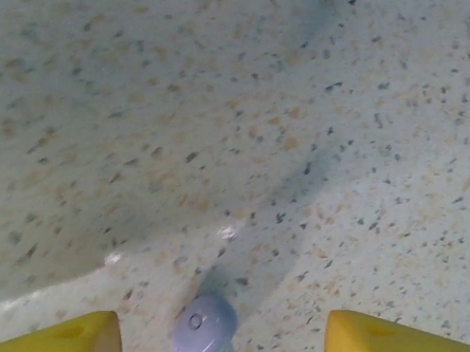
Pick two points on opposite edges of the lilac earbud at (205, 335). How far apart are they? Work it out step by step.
True span ≈ 1.7 cm
Edge pixels: (174, 333), (232, 337)
Apparent span = sqrt((232 - 174)^2 + (337 - 333)^2) = 58 px
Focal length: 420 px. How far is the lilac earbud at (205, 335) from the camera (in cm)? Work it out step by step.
Distance = focal length * true span / apparent span = 420 * 1.7 / 58 = 12.3 cm
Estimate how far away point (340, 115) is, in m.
0.123
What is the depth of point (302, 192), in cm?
12.6
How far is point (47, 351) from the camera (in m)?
0.072
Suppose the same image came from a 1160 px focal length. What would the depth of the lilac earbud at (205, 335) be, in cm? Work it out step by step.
Distance = focal length * true span / apparent span = 1160 * 1.7 / 58 = 34.0 cm
